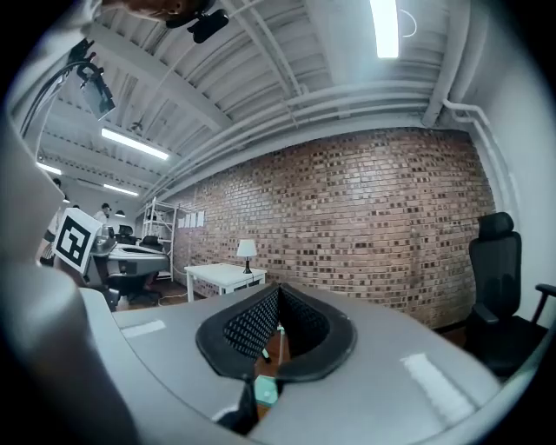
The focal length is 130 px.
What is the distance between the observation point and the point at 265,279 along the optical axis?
4.965ft

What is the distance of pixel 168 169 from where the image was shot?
9.581 ft

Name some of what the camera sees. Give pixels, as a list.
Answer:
- dustpan [266, 392]

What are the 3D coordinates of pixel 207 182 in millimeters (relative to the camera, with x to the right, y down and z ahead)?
(-1467, -749, 2419)

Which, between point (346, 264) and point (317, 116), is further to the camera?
point (317, 116)

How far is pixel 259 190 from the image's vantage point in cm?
176.9

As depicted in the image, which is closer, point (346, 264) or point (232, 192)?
point (346, 264)

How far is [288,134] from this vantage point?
1.724m

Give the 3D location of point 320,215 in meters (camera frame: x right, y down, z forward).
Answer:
(0.432, -0.041, 1.358)

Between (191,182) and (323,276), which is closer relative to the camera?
(323,276)

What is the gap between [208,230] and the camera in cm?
213.8

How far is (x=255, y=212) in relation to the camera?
68.17 inches

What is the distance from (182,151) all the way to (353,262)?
3.719 m

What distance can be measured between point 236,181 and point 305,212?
1.257 meters

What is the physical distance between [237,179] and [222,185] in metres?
0.358

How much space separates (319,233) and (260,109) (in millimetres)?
1965

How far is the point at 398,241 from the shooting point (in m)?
0.979

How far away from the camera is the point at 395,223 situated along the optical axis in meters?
1.013
